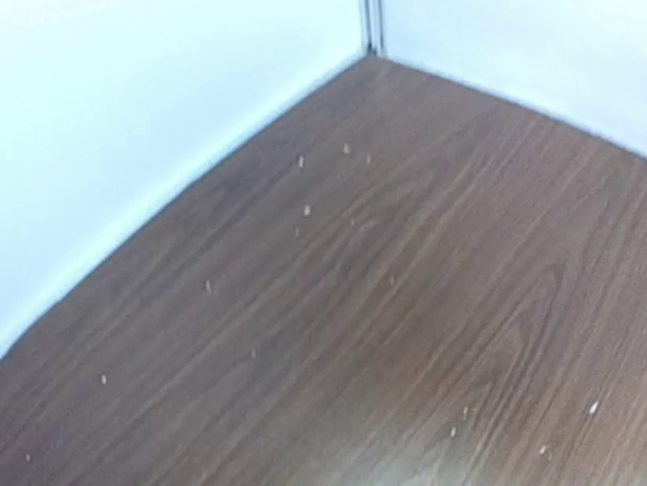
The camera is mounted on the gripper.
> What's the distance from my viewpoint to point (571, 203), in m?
0.545 m
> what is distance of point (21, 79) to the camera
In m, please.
0.449 m
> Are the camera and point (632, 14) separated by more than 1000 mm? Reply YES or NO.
NO
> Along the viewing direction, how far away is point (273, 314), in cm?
49.9 cm
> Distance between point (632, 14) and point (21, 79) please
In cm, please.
69.0 cm
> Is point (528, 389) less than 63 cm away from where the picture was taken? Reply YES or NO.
YES
